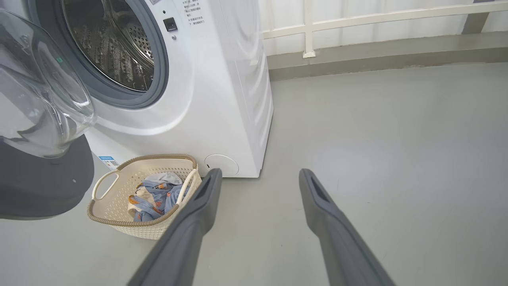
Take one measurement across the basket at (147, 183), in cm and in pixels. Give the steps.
Physical size ~ 22.9 cm
Edges: (114, 227), (171, 154)
Size in the image = sqrt((171 - 114)**2 + (227 - 154)**2) = 93 px
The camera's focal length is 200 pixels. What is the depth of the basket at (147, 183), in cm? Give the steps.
Distance from the camera = focal length * physical size / size in the image = 200 * 22.9 / 93 = 49.2 cm
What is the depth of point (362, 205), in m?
0.484
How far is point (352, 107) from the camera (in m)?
0.804
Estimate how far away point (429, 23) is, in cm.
102.7
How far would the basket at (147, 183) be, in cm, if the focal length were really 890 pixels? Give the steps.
Distance from the camera = focal length * physical size / size in the image = 890 * 22.9 / 93 = 219.2 cm
